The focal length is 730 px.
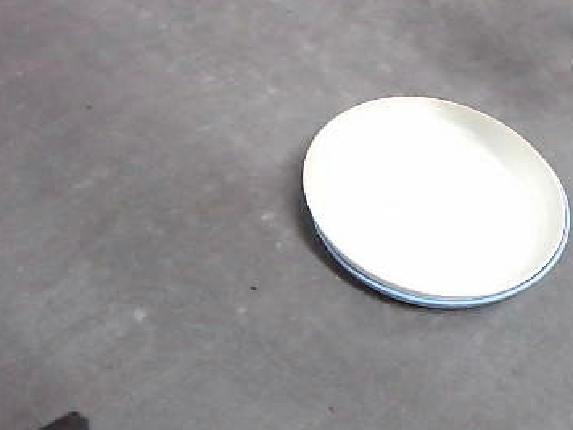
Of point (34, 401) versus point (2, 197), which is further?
point (2, 197)

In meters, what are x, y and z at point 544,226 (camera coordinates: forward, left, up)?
(0.533, -0.194, -0.008)

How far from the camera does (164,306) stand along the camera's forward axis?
1.701 ft

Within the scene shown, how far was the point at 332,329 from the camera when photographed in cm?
50.3

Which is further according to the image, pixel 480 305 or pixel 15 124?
pixel 15 124

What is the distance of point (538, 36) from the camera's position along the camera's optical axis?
72.5 cm

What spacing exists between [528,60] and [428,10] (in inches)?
4.67

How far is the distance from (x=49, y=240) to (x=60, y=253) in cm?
1.6

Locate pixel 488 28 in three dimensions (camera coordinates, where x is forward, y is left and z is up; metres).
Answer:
(0.735, -0.204, 0.189)

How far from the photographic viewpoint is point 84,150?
621 mm

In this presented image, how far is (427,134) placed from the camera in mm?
612

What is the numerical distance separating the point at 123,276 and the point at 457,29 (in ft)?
1.37

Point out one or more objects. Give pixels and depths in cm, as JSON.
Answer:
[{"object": "white plate", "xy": [436, 195], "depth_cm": 57.1}]

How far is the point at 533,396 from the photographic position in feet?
1.53

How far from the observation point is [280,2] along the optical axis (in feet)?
2.49

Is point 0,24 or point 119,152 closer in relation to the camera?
point 119,152

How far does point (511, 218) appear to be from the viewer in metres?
0.55

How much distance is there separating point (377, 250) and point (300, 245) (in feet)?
0.20
